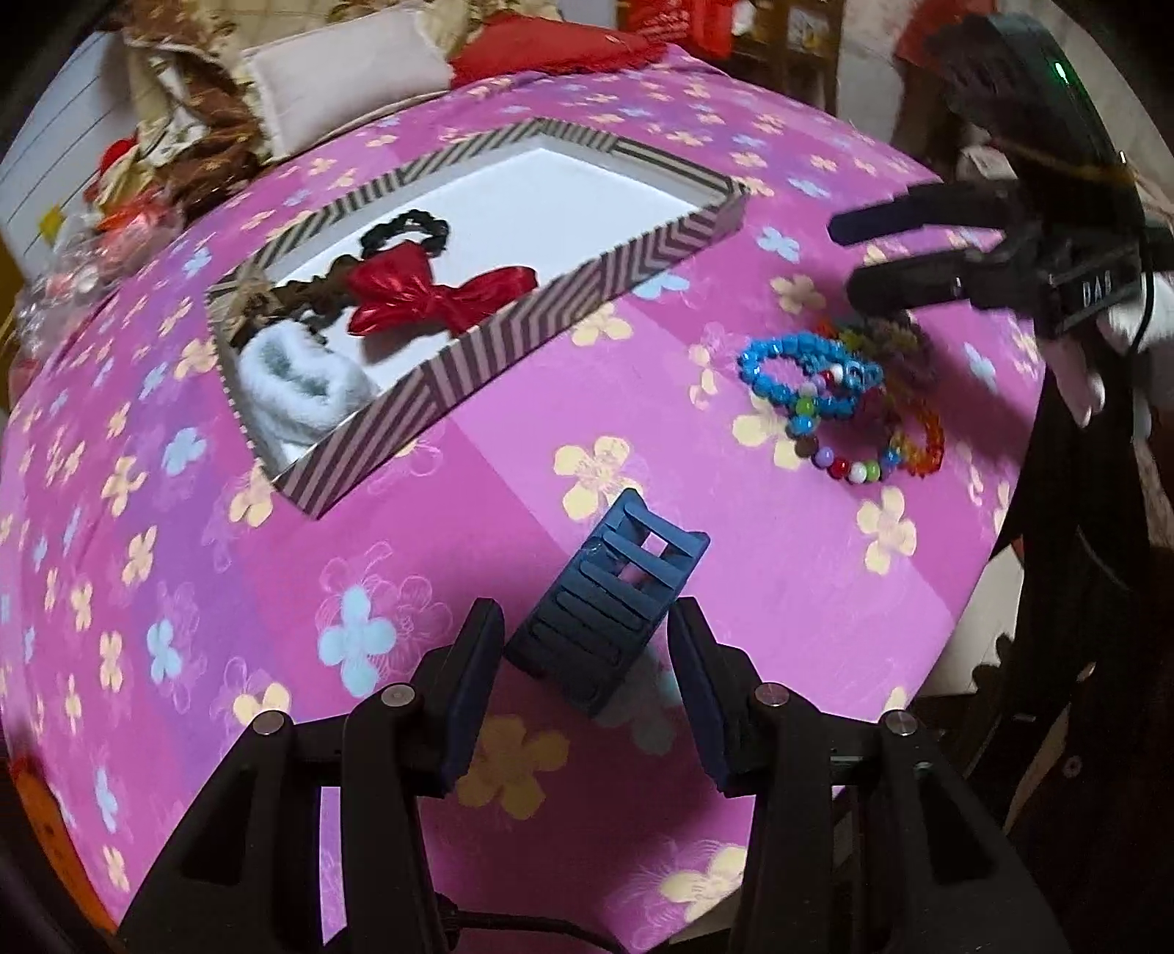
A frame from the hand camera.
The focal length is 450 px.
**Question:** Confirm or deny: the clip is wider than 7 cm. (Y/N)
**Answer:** N

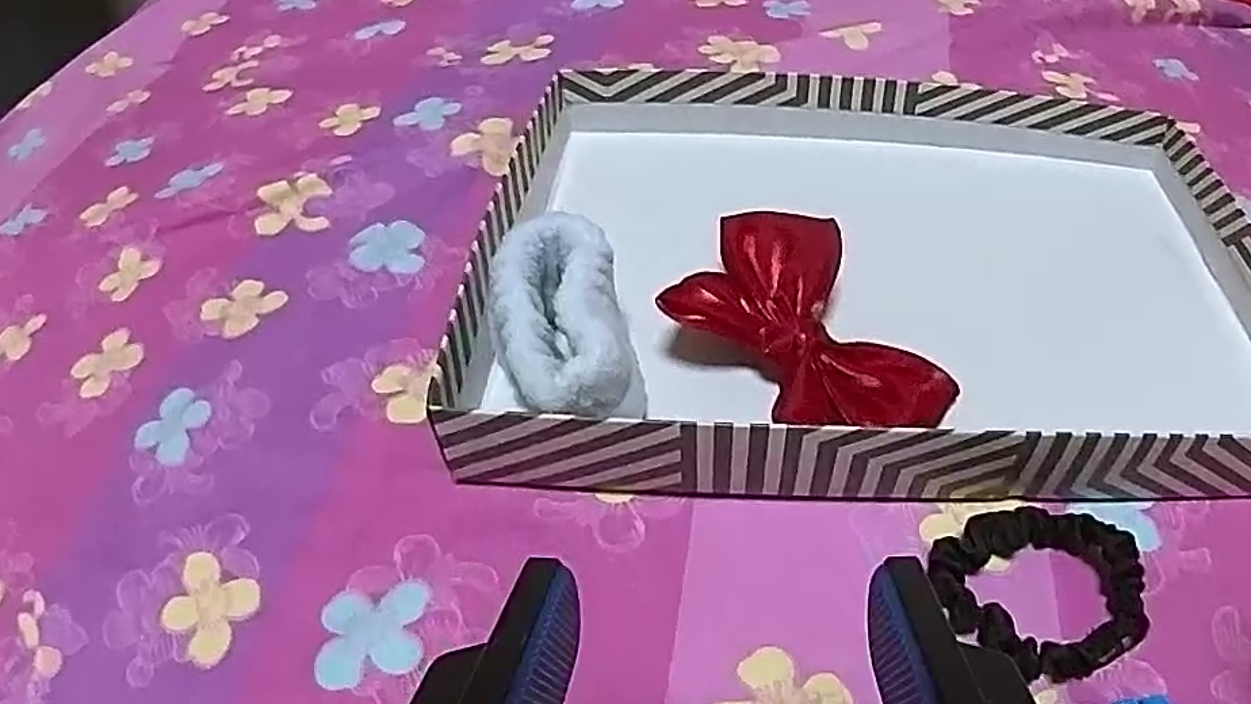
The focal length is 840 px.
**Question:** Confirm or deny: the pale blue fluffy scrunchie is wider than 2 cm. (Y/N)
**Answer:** Y

